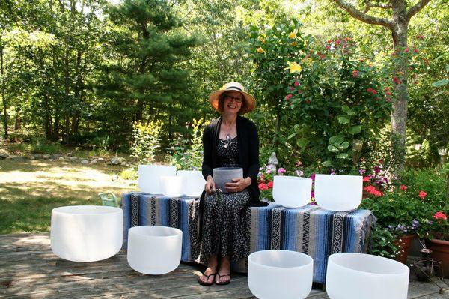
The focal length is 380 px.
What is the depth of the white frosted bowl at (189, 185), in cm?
256.2
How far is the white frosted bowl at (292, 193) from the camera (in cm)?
218.4
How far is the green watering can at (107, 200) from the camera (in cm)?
280.3
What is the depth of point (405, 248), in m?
2.324
